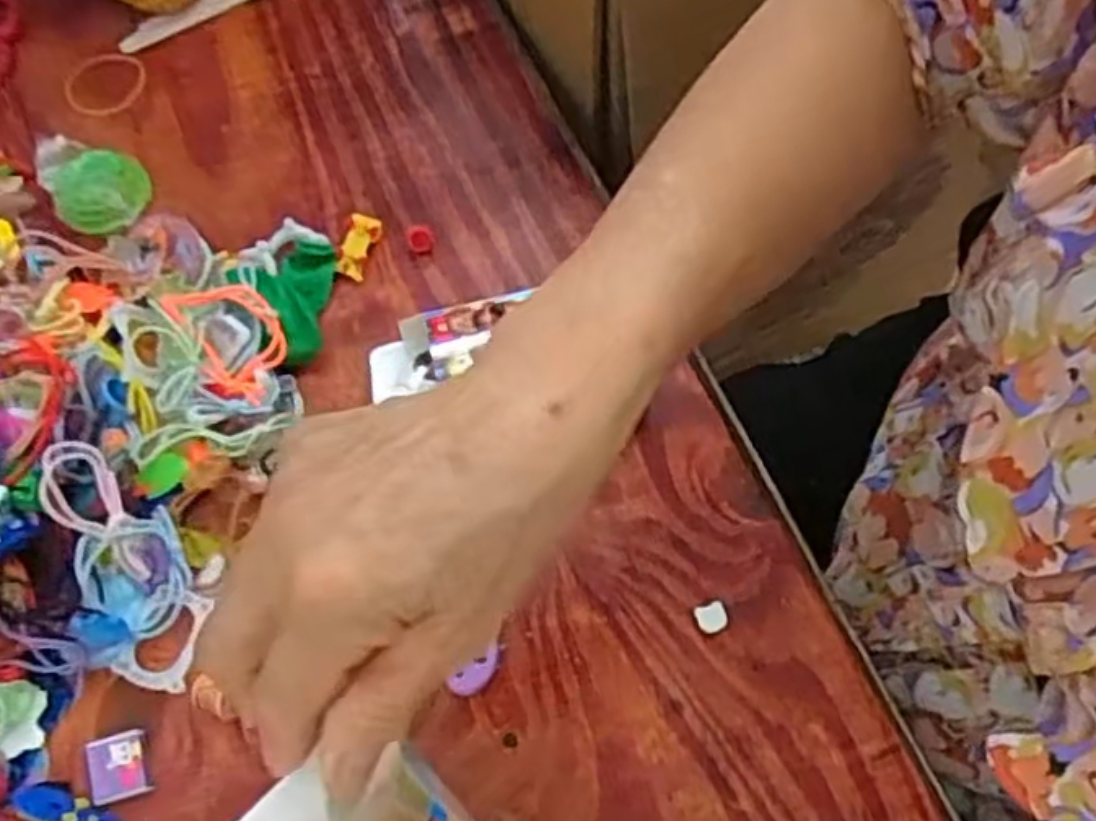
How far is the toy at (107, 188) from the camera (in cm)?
50.3
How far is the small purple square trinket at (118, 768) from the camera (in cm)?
39.7
